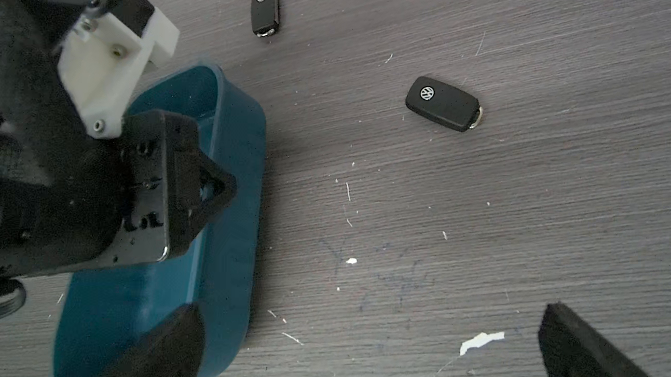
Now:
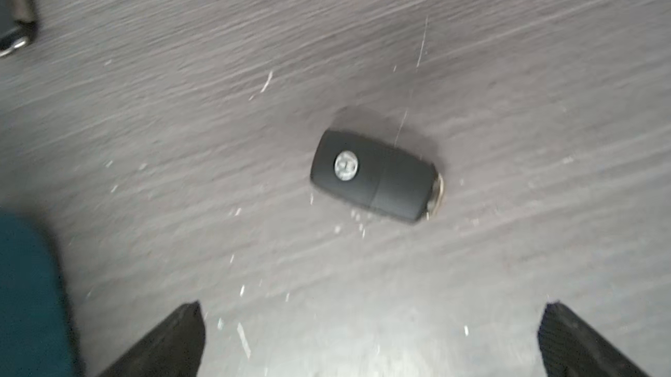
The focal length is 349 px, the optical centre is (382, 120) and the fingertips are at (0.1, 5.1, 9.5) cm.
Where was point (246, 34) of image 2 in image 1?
[382, 35]
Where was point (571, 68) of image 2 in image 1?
[571, 61]
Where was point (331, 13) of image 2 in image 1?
[431, 28]
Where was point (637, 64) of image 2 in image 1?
[615, 62]
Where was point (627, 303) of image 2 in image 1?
[603, 201]
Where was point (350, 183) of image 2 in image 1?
[428, 102]
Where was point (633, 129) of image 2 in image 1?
[611, 97]
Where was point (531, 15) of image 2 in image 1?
[547, 33]
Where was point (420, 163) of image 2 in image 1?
[471, 96]
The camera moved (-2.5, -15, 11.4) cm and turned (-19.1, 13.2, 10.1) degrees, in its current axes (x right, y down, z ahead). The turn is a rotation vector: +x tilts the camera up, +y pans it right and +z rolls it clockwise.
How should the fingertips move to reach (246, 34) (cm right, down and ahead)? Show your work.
Same point in image 1: (382, 35)
Lens distortion: small
Without the rotation = (382, 35) rotated by (19.1, -13.2, -10.1) degrees = (263, -101)
Disparity in y = -101 - 34 = -135 px
Pixels from centre = -101 - 120 = -221 px
Depth = (focal length * move down - pixels from centre * move ahead) / disparity = (349 * (-15) - (-221) * 11.4) / (-135) = (-5235 - (-2519.4)) / (-135) = -2715.6 / (-135) = 20.1 cm
Right of the camera: about -7.8 cm
Down from the camera: about -4.6 cm
From the fingertips = (right, down, depth) - fingertips = (-7.8, -4.6, 20.1) - (0.1, 5.1, 9.5) = (-7.9, -9.7, 10.6) cm
Between the fingers? no
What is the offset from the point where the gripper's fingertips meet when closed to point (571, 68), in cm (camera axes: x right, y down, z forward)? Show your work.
Same point in image 1: (571, 61)
Lens distortion: small
Without the rotation = (571, 61) rotated by (19.1, -13.2, -10.1) degrees = (470, -87)
Disparity in y = -87 - 68 = -155 px
Pixels from centre = -87 - 120 = -207 px
Depth = (focal length * move down - pixels from centre * move ahead) / disparity = (349 * (-15) - (-207) * 11.4) / (-155) = (-5235 - (-2359.8)) / (-155) = -2875.2 / (-155) = 18.5 cm
Right of the camera: about 10.0 cm
Down from the camera: about -2.6 cm
From the fingertips = (right, down, depth) - fingertips = (10.0, -2.6, 18.5) - (0.1, 5.1, 9.5) = (9.9, -7.7, 9.0) cm
Between the fingers? no
